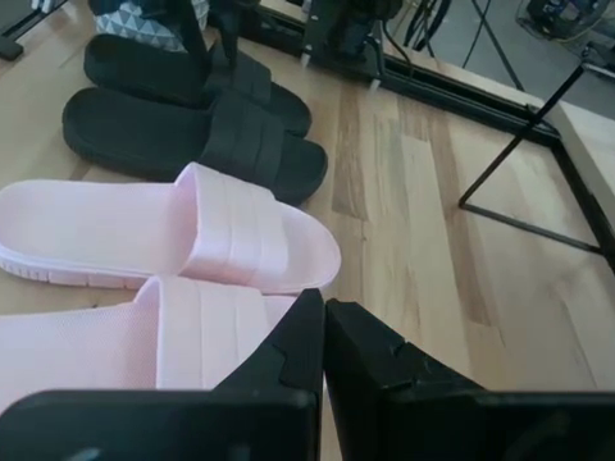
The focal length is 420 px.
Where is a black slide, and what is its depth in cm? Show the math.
Location: (140, 136)
Endpoints: (63, 113), (327, 159)
Apparent size = sqrt((327 - 63)**2 + (159 - 113)**2) = 268 px
Real size ~ 24.0 cm
Depth = focal length * real size / apparent size = 420 * 24.0 / 268 = 37.6 cm
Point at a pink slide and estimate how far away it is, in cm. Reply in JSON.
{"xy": [91, 234], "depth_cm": 28.8}
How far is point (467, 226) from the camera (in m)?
0.465
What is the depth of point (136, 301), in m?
0.258
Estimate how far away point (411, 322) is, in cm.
35.6
